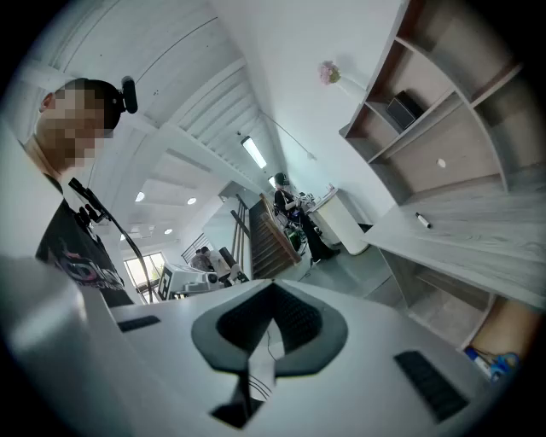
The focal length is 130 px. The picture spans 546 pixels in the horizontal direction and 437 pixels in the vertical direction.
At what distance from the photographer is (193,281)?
0.186 m

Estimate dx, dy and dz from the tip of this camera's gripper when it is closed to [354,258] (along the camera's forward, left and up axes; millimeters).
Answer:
(1098, -830, -372)

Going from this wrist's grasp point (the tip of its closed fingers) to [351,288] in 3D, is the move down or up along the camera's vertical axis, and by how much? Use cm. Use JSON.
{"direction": "down", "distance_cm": 50.7}

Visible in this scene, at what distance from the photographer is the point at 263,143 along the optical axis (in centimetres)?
241.1

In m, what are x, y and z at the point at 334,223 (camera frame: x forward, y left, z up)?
(1.289, -0.620, -0.061)

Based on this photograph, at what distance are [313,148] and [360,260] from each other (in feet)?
4.130

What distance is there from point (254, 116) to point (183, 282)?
7.395ft

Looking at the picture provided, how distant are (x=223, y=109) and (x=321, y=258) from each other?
2.359m

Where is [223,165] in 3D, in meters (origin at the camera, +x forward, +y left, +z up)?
(2.085, 0.889, 0.904)

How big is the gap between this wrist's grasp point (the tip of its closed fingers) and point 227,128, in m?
2.098

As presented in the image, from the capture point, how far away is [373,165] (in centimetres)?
55.6

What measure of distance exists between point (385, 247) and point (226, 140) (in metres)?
2.222

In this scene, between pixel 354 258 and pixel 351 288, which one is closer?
pixel 351 288

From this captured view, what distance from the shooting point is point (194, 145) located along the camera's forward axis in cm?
137.0

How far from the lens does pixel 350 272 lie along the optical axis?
1.054 metres

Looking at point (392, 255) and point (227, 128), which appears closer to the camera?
point (392, 255)

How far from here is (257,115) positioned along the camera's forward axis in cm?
170.8

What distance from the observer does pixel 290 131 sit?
145.1 cm

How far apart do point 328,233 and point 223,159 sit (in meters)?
2.087

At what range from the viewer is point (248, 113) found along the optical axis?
1.590m

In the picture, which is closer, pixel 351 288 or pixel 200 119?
pixel 351 288

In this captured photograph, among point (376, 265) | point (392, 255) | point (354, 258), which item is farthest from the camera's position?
point (354, 258)

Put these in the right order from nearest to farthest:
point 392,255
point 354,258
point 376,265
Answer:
point 392,255 → point 376,265 → point 354,258

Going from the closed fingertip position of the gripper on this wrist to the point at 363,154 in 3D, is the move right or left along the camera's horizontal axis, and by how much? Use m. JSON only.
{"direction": "right", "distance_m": 0.470}

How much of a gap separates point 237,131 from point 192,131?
71.8 cm

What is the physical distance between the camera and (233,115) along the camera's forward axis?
1.464 m

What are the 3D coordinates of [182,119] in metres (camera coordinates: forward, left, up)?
(1.058, 1.018, 1.076)
